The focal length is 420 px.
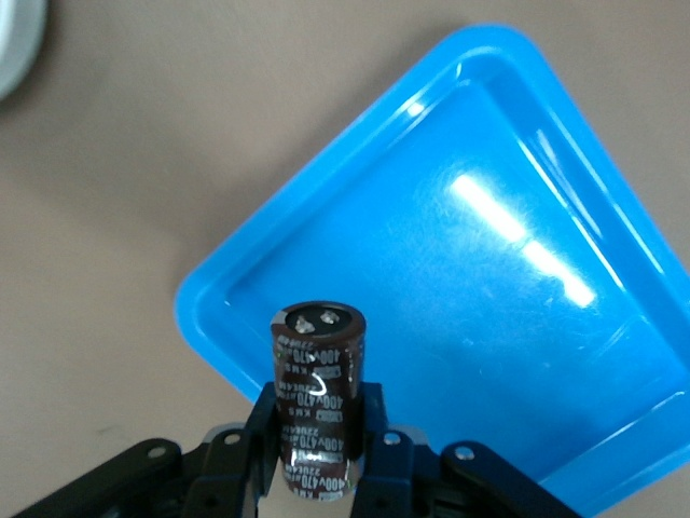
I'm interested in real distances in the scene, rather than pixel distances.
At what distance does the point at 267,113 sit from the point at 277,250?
0.084 m

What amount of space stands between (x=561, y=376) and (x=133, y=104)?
1.114 feet

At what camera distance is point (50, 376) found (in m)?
0.303

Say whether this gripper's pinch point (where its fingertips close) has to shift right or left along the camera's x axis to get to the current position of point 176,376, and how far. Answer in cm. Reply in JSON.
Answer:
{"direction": "left", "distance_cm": 11.5}

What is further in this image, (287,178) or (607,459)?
(607,459)

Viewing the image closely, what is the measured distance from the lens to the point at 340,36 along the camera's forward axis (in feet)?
0.778

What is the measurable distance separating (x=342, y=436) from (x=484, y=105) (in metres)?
0.206

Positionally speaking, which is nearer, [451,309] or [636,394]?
[451,309]

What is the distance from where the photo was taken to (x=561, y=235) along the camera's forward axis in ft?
0.891

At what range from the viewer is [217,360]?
0.268m

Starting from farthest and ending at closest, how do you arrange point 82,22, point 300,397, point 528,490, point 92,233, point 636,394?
point 636,394 > point 92,233 > point 82,22 > point 300,397 > point 528,490

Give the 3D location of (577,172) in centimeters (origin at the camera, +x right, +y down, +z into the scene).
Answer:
(13.2, -5.3, 24.0)

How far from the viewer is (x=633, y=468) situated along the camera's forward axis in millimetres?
301

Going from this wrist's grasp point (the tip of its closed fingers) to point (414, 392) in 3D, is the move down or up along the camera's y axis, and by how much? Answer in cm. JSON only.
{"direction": "down", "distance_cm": 3.2}

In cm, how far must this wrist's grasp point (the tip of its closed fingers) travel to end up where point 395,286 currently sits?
13.2

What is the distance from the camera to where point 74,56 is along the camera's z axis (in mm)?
238

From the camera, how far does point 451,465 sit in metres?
0.106

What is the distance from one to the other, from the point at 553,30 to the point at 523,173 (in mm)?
81

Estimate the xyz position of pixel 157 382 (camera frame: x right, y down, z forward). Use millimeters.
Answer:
(-140, 87, 305)

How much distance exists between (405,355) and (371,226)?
98mm

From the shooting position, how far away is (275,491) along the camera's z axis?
34.0cm

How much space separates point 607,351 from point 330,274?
0.680 ft

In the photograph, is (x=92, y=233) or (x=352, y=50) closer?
(x=352, y=50)

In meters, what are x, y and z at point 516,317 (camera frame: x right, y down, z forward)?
(0.117, 0.038, 0.289)

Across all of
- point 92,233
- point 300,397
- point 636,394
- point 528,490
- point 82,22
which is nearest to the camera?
point 528,490

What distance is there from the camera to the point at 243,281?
0.274 meters

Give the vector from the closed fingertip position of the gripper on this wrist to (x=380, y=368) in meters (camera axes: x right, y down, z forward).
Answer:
(0.033, 0.013, 0.136)
